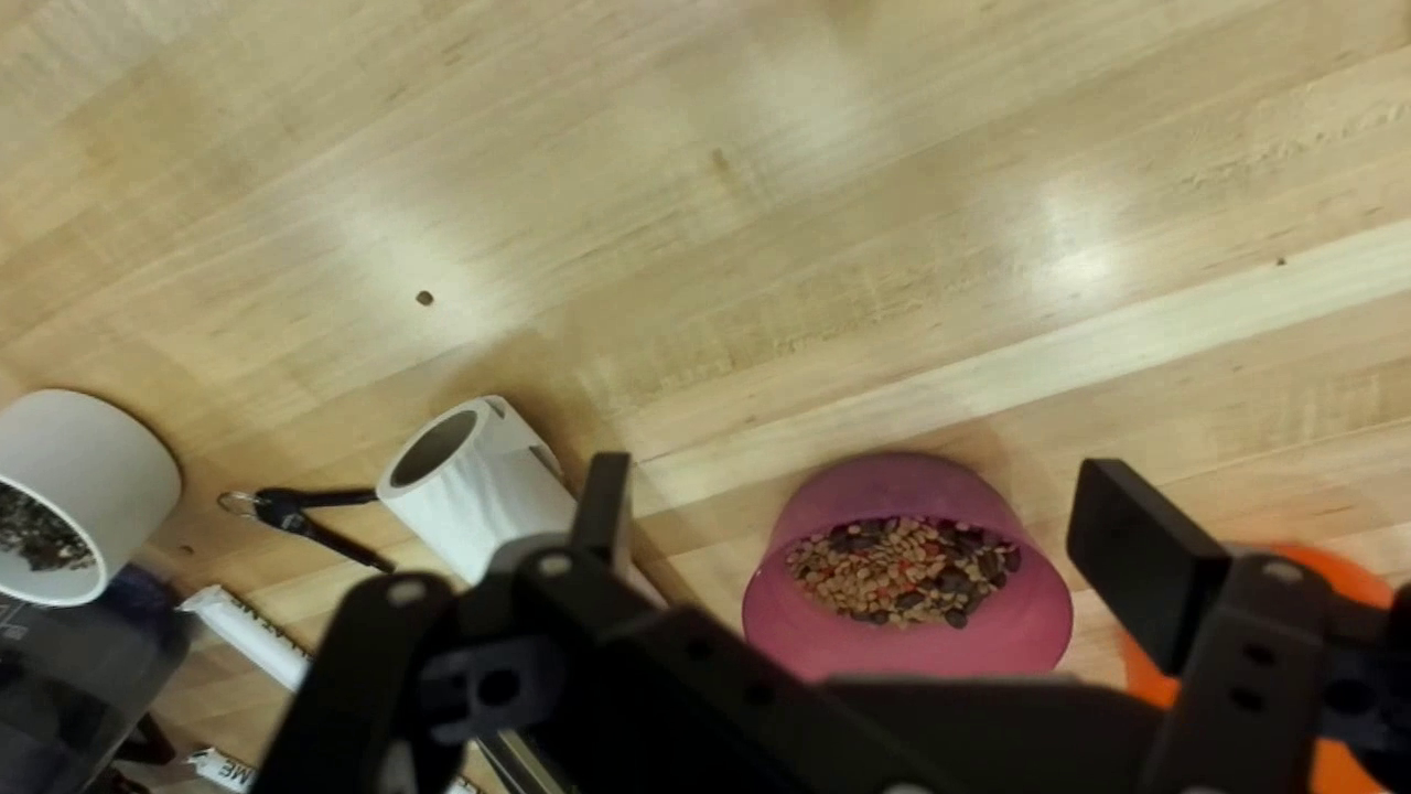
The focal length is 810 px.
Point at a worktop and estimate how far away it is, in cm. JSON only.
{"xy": [772, 254], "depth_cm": 26.9}
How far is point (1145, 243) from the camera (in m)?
0.252
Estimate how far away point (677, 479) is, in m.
0.332
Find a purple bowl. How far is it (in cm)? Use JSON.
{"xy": [904, 651], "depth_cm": 34.2}
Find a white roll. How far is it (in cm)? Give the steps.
Location: (485, 475)
Edge pixels: (425, 543), (540, 438)
Span in the image = √((540 - 425)² + (543 - 438)²) = 156 px
Real span ≈ 5.5 cm
Depth = focal length × real span / span in the image = 810 × 5.5 / 156 = 28.6 cm
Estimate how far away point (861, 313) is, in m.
0.277
